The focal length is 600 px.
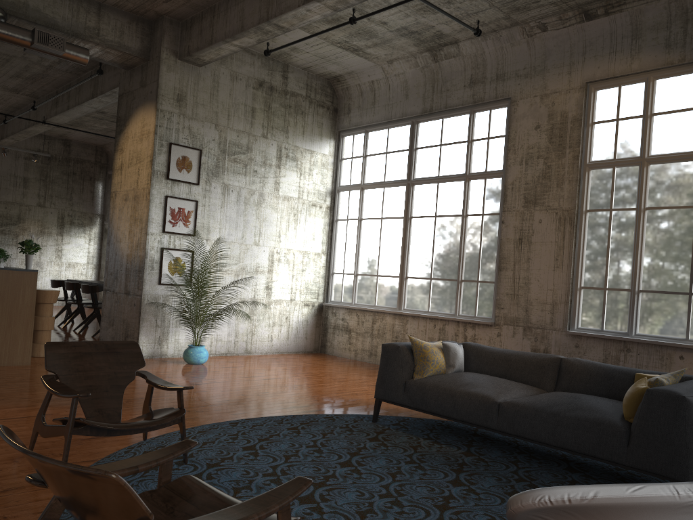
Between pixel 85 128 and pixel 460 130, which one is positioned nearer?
pixel 460 130

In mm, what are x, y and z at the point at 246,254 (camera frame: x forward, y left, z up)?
(10441, 1738, 437)

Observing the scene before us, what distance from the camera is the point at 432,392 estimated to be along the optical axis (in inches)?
218

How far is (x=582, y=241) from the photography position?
8085 mm

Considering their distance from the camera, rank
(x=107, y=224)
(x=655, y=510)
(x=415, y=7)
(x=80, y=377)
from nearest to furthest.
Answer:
(x=655, y=510), (x=80, y=377), (x=415, y=7), (x=107, y=224)

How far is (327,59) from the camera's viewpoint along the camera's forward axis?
34.4ft

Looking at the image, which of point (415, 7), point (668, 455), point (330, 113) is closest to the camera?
point (668, 455)

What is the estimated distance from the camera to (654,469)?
13.3 ft

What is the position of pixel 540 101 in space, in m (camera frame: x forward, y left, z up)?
(8.61, -2.78, 2.55)

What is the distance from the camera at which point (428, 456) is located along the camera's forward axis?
501cm

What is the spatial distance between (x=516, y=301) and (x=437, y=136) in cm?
316

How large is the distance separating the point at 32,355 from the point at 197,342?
230 centimetres

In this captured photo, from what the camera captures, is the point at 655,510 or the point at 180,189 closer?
the point at 655,510

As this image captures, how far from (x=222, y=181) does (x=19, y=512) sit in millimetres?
7350

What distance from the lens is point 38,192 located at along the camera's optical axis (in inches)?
725

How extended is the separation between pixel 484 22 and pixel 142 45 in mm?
5210

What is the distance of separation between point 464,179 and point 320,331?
13.6 ft

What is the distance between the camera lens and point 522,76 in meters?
8.83

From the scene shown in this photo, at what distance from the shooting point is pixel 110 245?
399 inches

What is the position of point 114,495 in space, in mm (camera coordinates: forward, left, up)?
(1825, 705, -659)

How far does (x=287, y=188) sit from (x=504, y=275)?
170 inches

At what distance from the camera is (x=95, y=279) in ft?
64.6
